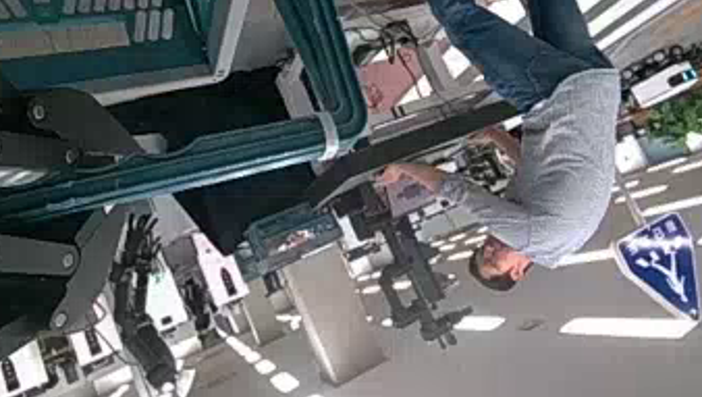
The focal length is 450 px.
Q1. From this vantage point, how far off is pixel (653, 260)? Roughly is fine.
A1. About 2.3 meters.

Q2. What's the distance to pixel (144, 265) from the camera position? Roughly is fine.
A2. About 2.5 meters.

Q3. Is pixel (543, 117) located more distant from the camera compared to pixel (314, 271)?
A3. No.

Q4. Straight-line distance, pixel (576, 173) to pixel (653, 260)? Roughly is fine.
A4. About 1.1 meters.

